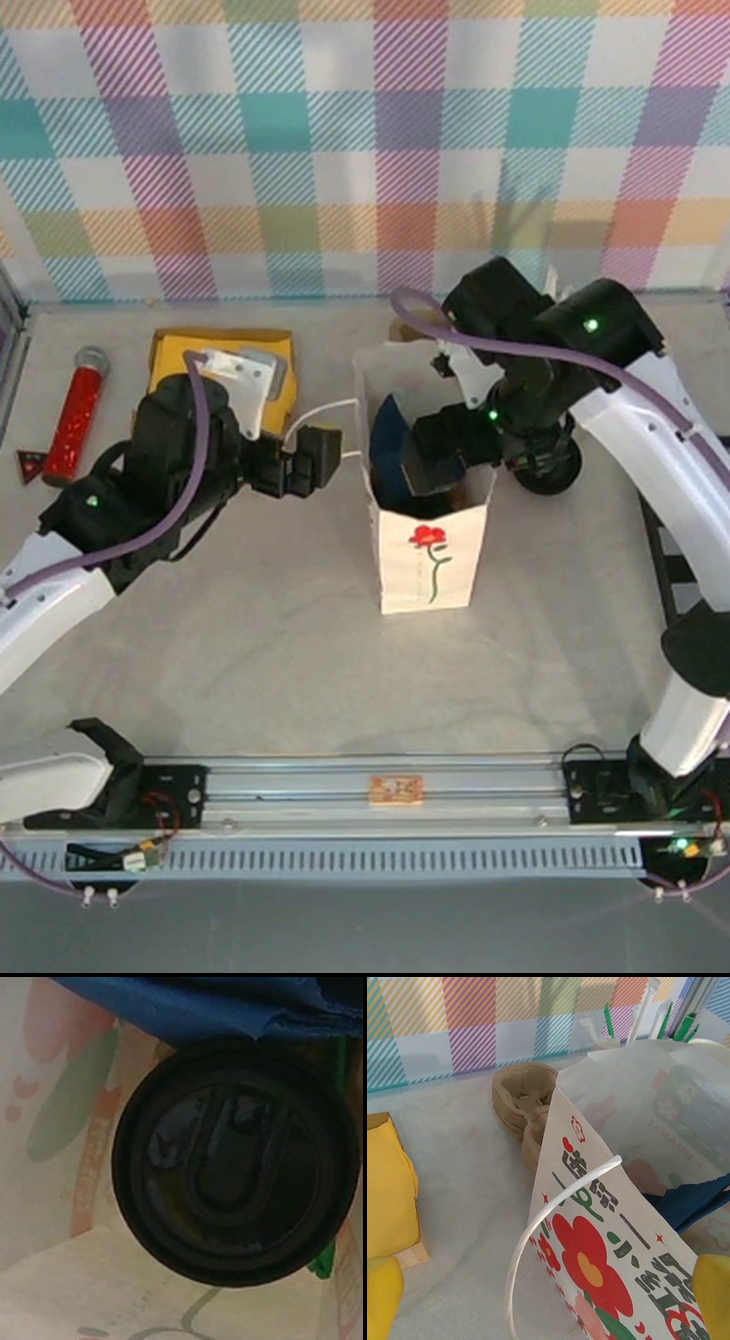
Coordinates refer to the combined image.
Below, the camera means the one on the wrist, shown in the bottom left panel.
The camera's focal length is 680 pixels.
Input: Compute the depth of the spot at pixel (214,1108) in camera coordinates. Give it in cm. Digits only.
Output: 23.4
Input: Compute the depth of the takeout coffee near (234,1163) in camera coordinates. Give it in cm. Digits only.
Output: 23.5
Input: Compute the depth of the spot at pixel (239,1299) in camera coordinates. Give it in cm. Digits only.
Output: 25.8
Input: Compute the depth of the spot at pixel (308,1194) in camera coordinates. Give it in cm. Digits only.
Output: 23.2
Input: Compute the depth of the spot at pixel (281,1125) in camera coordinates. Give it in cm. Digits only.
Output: 23.1
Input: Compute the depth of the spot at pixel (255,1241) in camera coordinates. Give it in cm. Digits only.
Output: 23.7
